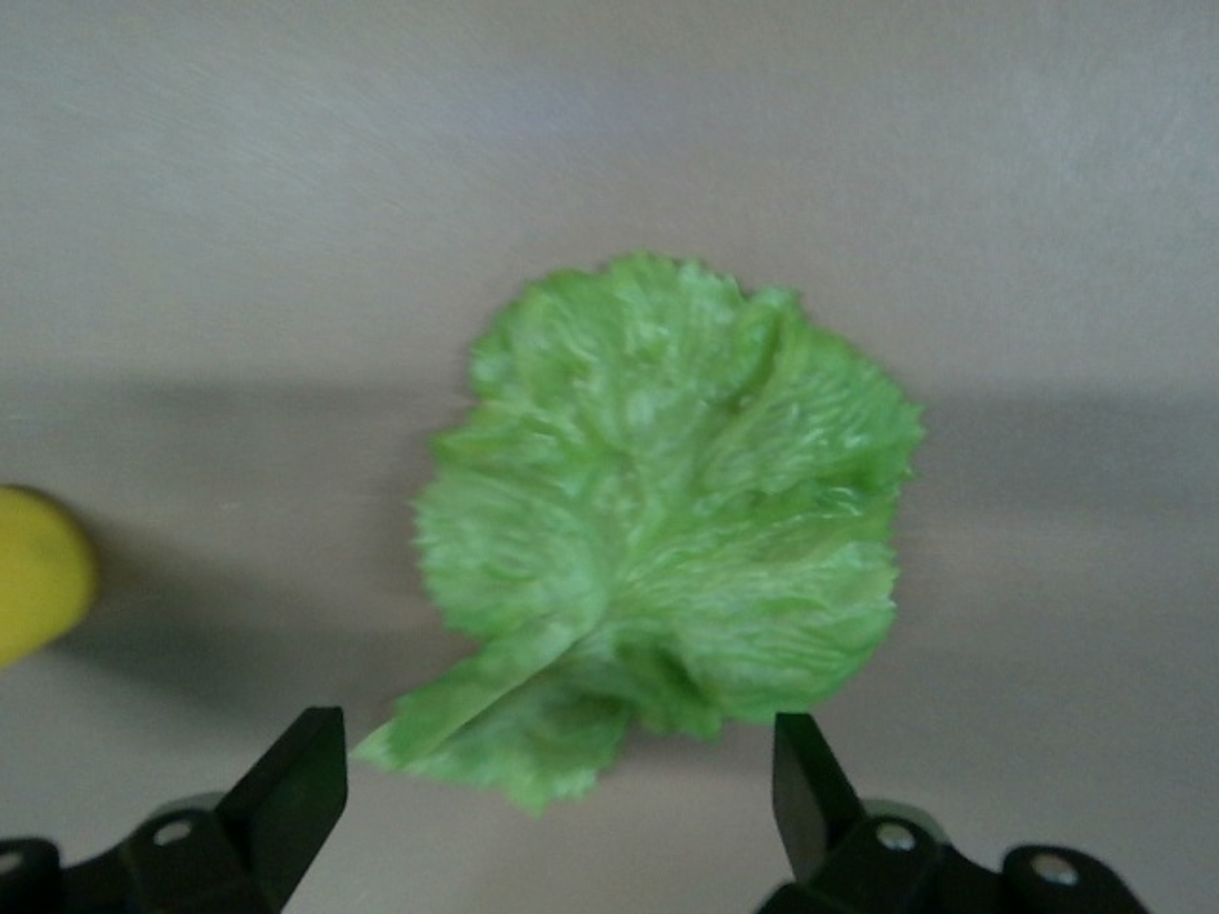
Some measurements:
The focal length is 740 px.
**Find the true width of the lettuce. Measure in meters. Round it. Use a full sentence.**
Edge to edge, the lettuce spans 0.11 metres.

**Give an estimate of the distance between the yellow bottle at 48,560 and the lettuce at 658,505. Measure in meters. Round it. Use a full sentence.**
The vector from the yellow bottle at 48,560 to the lettuce at 658,505 has a length of 0.16 metres.

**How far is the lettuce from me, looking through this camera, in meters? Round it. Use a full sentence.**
The distance between the lens and the lettuce is 0.18 metres.

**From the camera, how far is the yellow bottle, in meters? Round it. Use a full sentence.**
The picture puts the yellow bottle at a depth of 0.19 metres.

